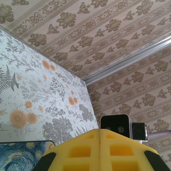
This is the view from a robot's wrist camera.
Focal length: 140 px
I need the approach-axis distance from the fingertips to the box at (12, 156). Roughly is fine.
Roughly 0.07 meters.
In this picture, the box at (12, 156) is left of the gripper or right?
That's left.
